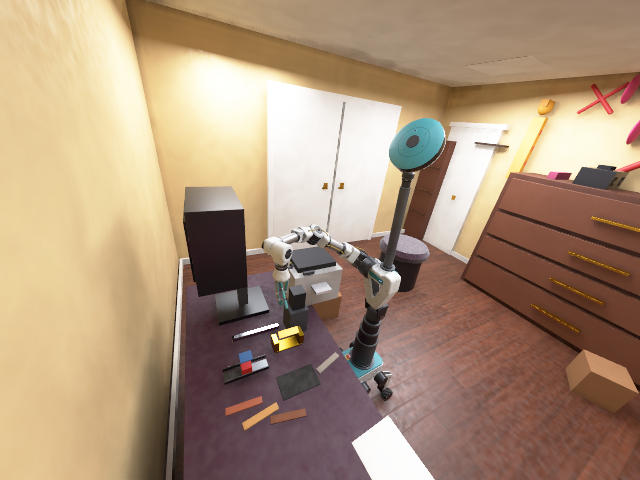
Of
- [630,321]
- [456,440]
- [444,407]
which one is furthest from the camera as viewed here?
[630,321]

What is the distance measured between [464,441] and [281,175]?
325.5 centimetres

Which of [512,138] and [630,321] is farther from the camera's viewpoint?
[512,138]

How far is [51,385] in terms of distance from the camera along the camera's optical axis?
1.910ft

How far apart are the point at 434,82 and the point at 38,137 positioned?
4.824 meters

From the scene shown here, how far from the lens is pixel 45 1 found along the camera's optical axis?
783 mm

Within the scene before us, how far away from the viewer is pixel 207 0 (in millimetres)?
1949

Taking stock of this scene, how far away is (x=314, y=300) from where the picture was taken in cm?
166.6

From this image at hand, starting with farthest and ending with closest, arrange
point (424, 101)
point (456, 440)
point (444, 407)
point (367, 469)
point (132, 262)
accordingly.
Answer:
1. point (424, 101)
2. point (444, 407)
3. point (456, 440)
4. point (132, 262)
5. point (367, 469)

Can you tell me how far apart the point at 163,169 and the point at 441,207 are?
4.559 metres

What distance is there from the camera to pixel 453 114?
408.6 cm

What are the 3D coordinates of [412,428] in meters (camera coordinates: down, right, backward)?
(1.424, 0.699, -1.720)

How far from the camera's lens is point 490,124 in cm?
350.4

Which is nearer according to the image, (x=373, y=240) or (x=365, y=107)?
(x=365, y=107)

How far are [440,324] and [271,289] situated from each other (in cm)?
213.6

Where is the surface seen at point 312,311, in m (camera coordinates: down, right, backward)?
(0.507, -0.053, -1.615)

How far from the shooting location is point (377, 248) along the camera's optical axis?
4.297 meters

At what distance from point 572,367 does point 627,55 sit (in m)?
2.926

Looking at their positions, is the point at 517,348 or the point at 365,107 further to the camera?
the point at 365,107

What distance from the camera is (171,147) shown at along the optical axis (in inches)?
104.48

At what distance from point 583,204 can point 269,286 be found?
3.254 m

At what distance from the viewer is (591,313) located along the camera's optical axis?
242.5 centimetres

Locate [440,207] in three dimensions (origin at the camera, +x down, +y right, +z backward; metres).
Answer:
(-0.633, 2.348, -4.435)
